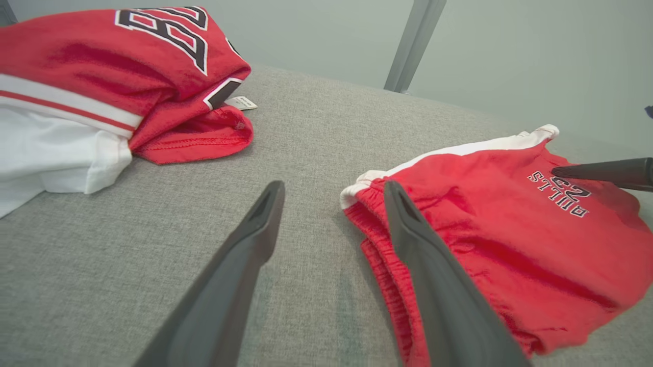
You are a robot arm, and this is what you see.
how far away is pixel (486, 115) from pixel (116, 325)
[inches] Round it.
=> 18
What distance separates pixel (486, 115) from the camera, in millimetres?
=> 372
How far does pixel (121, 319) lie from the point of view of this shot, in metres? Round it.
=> 0.12
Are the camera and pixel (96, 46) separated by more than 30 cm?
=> No
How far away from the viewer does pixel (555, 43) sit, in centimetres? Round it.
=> 58
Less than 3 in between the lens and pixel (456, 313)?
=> Yes
